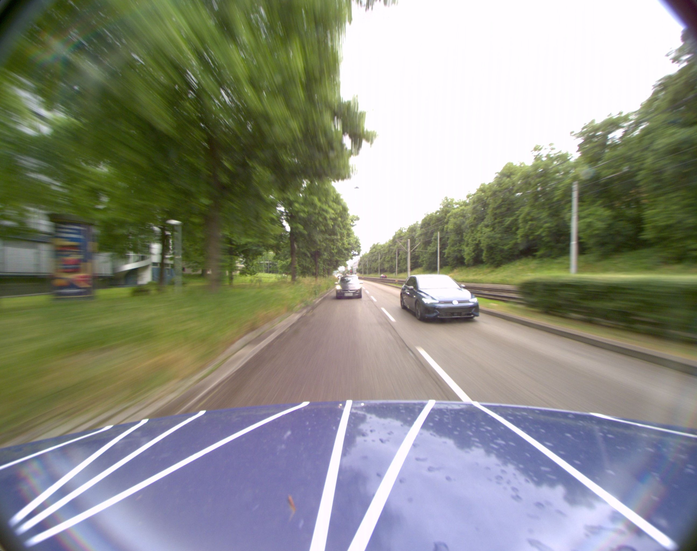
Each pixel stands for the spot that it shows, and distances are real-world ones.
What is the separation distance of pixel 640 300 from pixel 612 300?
0.78 metres

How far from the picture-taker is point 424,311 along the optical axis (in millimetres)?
8166

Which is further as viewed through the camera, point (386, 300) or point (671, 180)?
point (671, 180)

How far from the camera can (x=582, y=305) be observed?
6.42 meters

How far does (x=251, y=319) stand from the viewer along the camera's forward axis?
235 inches

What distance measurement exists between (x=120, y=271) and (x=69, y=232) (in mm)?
24911

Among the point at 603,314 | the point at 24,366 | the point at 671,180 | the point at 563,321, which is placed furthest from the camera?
the point at 671,180

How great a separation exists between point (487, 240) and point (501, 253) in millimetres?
2975

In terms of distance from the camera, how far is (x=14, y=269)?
19.9 m

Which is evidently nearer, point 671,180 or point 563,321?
point 563,321

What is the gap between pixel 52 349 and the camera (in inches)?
130

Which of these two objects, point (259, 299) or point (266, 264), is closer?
point (259, 299)

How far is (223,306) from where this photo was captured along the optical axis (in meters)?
5.77

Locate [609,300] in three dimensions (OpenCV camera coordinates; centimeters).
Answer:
(609, 52, 573)

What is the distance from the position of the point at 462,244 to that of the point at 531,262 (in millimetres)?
15641

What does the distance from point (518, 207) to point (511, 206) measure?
2.60 meters

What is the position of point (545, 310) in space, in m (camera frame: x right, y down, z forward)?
(6.17, 1.00, 7.72)

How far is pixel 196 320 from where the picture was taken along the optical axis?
504 cm

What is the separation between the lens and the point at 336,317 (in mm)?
9669

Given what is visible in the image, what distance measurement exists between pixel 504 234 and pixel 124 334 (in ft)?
149

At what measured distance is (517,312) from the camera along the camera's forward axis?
8.37 m

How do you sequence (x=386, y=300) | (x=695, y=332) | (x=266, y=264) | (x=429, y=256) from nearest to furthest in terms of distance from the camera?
(x=695, y=332), (x=386, y=300), (x=429, y=256), (x=266, y=264)

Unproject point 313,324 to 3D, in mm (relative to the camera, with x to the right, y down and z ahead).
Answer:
(-1282, 1608, 8529)
